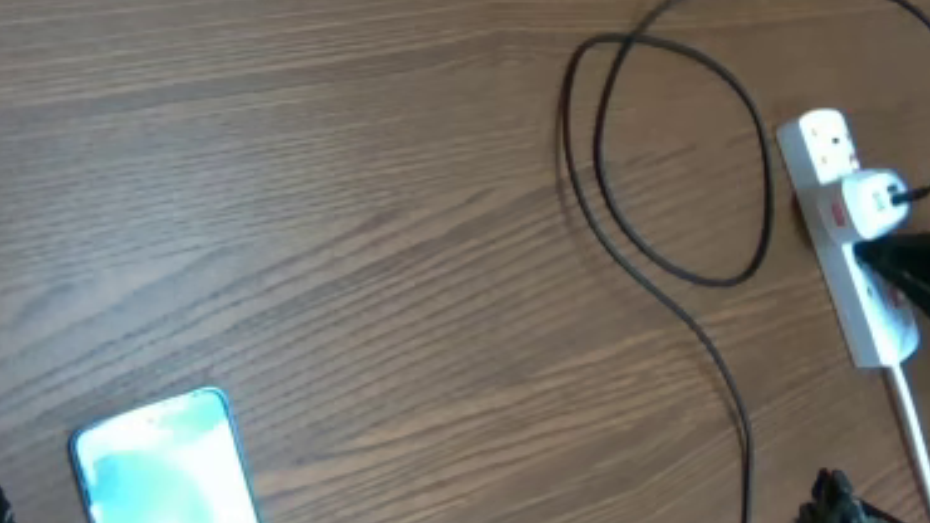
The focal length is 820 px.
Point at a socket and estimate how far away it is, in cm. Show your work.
Position in the image: (813, 139)
Edges: (805, 113), (891, 363)
Size in the image = √((891 − 805)² + (363 − 113)²) = 264 px
Real size ≈ 20.7 cm
Distance = focal length × real size / size in the image = 820 × 20.7 / 264 = 64.3 cm
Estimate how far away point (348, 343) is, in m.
0.46
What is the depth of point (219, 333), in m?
0.43
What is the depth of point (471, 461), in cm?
48.1
